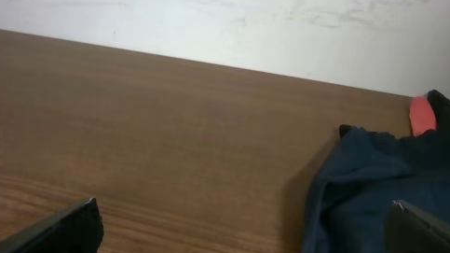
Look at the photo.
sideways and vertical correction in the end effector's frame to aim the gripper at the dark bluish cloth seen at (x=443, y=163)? Right by 26.1 centimetres, down by 16.3 centimetres
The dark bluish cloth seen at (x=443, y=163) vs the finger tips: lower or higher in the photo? Higher
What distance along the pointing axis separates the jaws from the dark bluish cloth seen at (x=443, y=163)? About 25.4 centimetres
